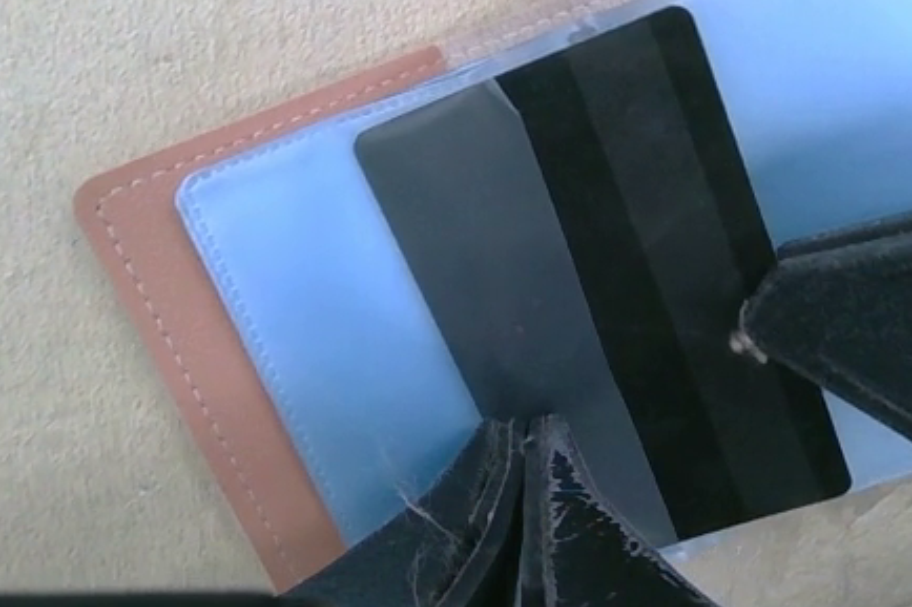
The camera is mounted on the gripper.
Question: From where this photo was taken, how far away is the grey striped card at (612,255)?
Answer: Maybe 14.6 centimeters.

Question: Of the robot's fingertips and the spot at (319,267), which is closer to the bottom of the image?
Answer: The robot's fingertips are nearer the bottom of the image than the spot at (319,267).

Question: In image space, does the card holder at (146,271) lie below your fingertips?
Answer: No.

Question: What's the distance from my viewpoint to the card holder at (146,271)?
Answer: 13.3 centimeters or so.

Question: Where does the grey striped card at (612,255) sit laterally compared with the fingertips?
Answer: Probably 1.4 centimeters to the right.

